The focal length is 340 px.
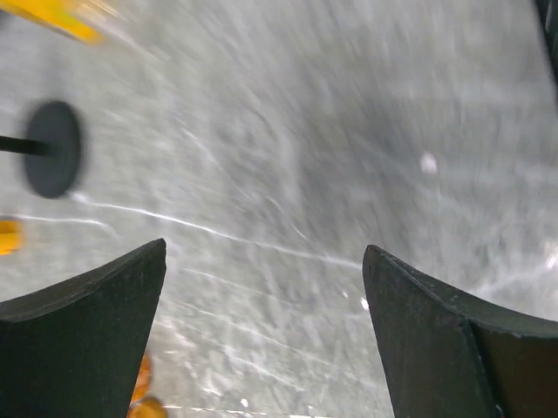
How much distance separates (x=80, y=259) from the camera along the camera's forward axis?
15.28 inches

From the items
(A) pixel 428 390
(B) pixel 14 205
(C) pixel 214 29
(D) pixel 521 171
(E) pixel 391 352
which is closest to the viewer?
(A) pixel 428 390

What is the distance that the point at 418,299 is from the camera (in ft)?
0.297

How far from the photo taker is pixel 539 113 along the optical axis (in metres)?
0.195

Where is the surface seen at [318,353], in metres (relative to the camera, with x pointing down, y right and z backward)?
(0.109, 0.031, -0.261)

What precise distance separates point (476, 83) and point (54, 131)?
0.409 metres

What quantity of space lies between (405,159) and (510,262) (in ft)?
0.291

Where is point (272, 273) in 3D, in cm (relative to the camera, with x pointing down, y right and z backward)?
(5.0, -0.4, -27.7)

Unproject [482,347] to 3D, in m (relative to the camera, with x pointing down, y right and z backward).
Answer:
(0.025, 0.038, -0.063)

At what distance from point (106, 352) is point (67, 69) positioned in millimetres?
406

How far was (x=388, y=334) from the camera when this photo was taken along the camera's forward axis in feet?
0.377

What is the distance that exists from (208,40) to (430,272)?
26.1 cm

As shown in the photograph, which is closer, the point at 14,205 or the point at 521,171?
the point at 521,171

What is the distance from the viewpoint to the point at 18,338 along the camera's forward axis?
0.215 feet

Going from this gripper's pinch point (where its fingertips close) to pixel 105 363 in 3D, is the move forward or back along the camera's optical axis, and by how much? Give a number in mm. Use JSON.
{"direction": "back", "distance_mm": 50}

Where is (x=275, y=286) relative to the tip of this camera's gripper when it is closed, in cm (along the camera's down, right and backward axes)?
(4.3, 0.4, -12.6)

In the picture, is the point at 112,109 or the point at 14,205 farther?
the point at 14,205

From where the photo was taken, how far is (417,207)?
0.226m

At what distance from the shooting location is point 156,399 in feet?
1.115

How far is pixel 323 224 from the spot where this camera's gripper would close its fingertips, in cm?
11.5

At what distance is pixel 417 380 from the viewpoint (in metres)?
0.091

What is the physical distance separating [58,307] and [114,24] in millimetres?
370

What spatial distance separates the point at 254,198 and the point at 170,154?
0.101m

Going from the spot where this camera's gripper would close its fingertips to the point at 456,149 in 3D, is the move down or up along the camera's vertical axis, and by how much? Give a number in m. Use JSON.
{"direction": "up", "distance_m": 0.057}

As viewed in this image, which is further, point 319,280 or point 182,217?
point 182,217

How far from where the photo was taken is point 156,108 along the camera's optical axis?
1.080 feet

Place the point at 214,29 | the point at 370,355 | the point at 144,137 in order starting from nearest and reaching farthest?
the point at 370,355 → the point at 214,29 → the point at 144,137
